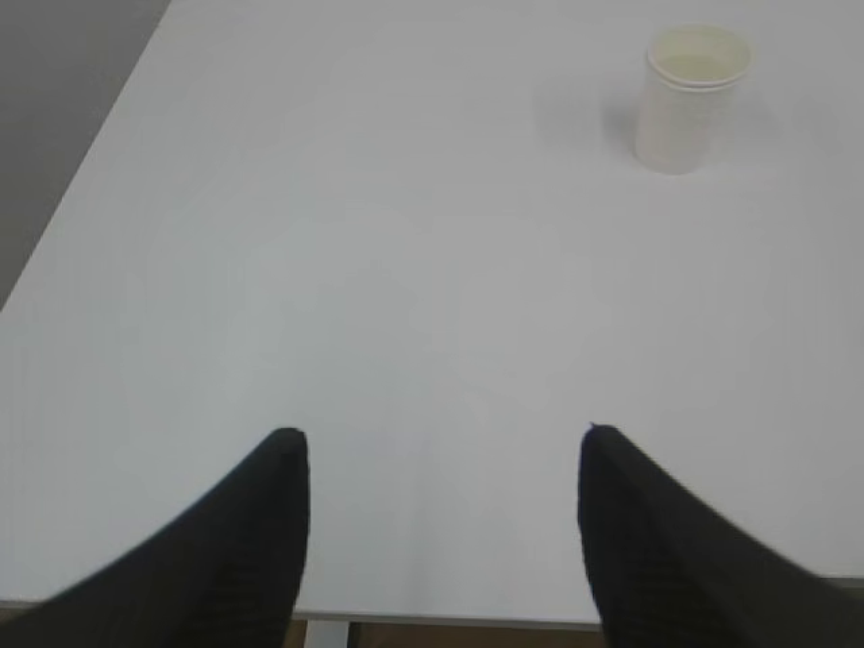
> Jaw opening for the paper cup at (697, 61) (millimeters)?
56
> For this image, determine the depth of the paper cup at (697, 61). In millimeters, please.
473
